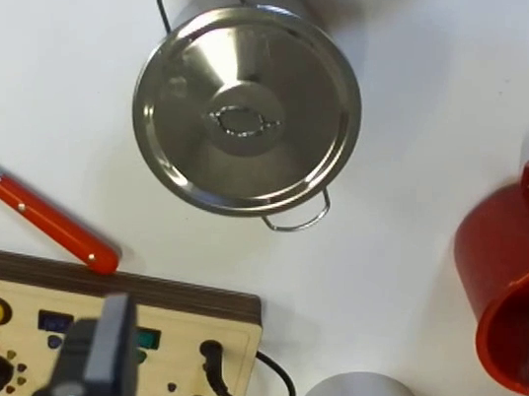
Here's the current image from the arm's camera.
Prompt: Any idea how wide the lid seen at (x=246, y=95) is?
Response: approx. 0.099 m

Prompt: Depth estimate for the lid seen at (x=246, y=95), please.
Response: approx. 0.311 m

